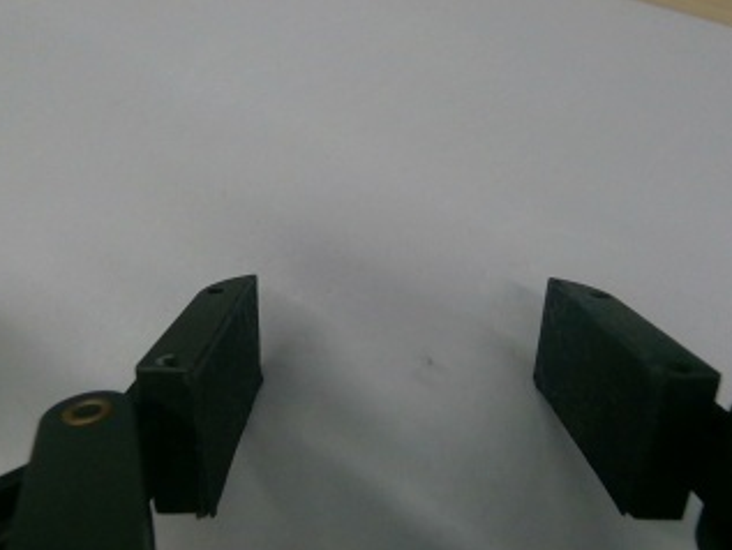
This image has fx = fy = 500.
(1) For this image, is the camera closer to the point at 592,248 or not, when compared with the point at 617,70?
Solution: yes
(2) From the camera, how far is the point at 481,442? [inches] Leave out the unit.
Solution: 4.0
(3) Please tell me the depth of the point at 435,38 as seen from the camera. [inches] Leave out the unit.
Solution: 6.7
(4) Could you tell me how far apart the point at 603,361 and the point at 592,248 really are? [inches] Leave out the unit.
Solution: 2.4
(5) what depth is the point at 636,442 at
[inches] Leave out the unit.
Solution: 2.6
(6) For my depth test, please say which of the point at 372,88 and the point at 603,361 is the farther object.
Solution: point at 372,88
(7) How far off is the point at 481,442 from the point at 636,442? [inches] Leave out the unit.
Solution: 1.5
